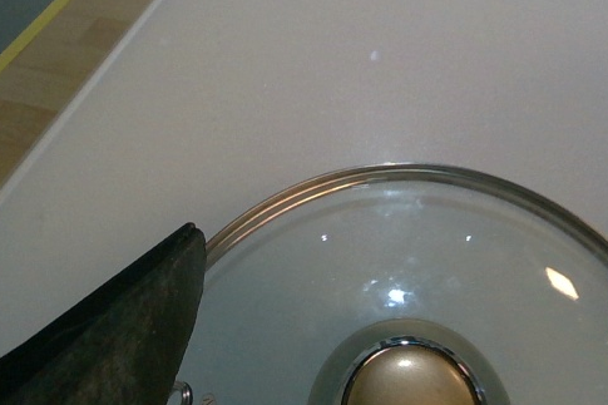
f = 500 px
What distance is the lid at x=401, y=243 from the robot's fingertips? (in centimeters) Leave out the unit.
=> 14.4
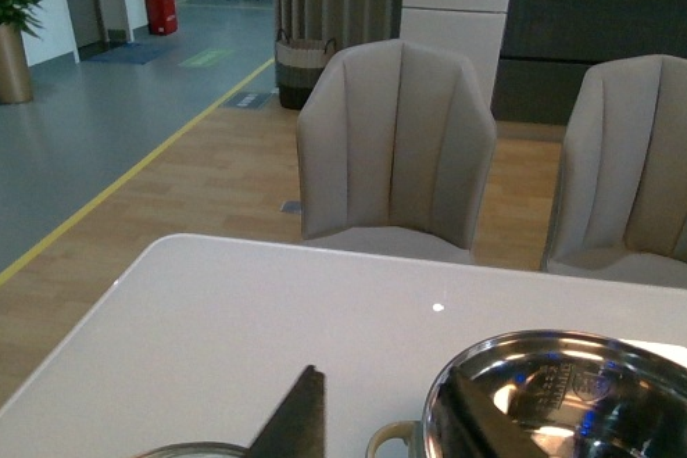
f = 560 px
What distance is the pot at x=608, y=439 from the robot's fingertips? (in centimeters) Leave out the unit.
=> 39.9
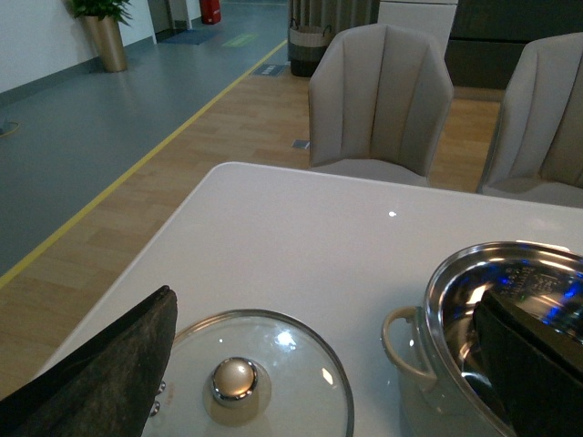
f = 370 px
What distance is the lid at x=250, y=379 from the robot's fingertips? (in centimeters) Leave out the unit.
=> 27.9
